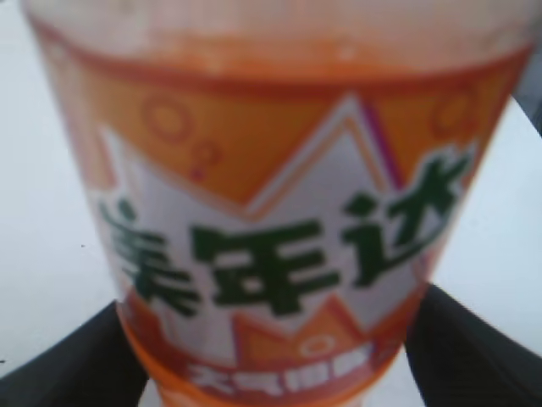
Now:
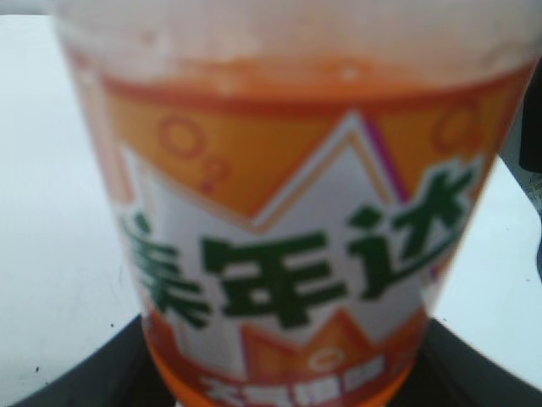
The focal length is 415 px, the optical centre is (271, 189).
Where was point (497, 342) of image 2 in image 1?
[518, 236]
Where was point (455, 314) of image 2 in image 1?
[486, 216]
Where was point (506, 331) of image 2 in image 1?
[526, 230]
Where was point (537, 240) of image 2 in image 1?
out of view
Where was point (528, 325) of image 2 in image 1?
out of view
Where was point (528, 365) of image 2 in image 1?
out of view
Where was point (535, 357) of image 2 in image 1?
out of view
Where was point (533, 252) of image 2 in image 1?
out of view
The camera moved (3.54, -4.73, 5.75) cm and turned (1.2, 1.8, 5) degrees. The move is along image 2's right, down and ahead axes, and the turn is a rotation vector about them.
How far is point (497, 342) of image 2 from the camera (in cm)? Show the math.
Same point in image 1: (518, 236)
Lens distortion: small
Corrected for the turn = (518, 236) rotated by (-1.2, -1.8, -5) degrees = (505, 223)
Disparity in y = 223 - 342 = -119 px
Pixels from centre = 223 - 189 = 34 px
Depth = (focal length * move down - pixels from centre * move ahead) / disparity = (415 * (-4.73) - 34 * 5.75) / (-119) = (-1962.95 - 195.5) / (-119) = -2158.45 / (-119) = 18.1 cm
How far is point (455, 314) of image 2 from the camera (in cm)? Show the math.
Same point in image 1: (486, 216)
Lens distortion: small
Corrected for the turn = (486, 216) rotated by (-1.2, -1.8, -5) degrees = (472, 206)
Disparity in y = 206 - 314 = -108 px
Pixels from centre = 206 - 189 = 17 px
Depth = (focal length * move down - pixels from centre * move ahead) / disparity = (415 * (-4.73) - 17 * 5.75) / (-108) = (-1962.95 - 97.75) / (-108) = -2060.7 / (-108) = 19.1 cm
